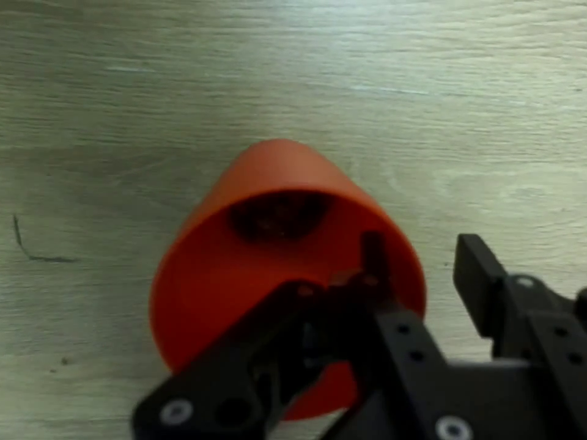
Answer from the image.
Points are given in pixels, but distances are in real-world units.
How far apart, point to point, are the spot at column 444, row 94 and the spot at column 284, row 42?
~9.1 centimeters

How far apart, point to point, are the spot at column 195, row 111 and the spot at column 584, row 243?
~25.7 centimeters

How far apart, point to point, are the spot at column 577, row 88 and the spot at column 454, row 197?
~9.2 centimeters

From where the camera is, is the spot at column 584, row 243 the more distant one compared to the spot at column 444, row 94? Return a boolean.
True

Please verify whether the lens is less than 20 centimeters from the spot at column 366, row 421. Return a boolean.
True

